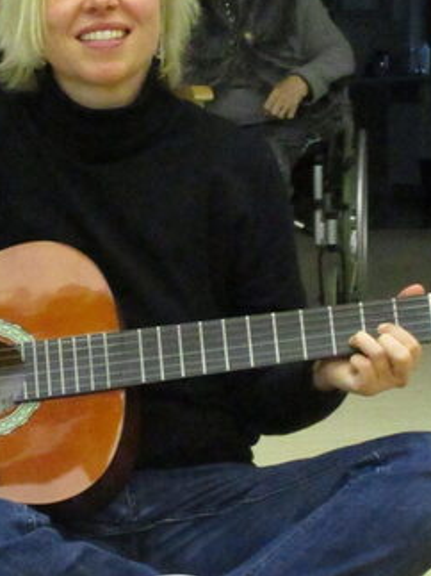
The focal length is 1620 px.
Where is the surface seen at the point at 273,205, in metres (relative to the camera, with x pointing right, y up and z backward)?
(0.07, 0.10, -1.90)

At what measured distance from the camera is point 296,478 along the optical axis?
182 cm

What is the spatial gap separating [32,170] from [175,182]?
17 cm

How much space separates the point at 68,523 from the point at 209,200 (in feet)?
1.33

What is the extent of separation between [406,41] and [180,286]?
9174mm

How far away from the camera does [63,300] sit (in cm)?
181

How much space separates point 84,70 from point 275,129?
9.74ft

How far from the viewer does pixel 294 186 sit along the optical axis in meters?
5.01

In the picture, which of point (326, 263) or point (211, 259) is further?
point (326, 263)

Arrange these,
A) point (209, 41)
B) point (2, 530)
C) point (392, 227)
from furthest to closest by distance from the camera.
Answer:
point (392, 227) → point (209, 41) → point (2, 530)

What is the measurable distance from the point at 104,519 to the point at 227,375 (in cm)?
23

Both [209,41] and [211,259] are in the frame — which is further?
[209,41]

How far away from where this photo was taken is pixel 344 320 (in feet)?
5.52

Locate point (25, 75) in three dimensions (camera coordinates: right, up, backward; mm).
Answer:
(-221, 246, -1889)

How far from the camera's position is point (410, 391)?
13.1 feet

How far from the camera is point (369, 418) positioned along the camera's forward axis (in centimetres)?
355

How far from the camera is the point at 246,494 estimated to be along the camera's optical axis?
1.83m

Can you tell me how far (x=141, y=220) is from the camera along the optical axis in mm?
1860

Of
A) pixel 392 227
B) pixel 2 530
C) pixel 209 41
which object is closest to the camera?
pixel 2 530

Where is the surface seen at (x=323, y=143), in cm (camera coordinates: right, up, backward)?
(32, 43, -487)

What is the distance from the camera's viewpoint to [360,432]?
332cm

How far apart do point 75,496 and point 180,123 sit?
0.46m

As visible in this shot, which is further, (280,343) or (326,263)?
(326,263)
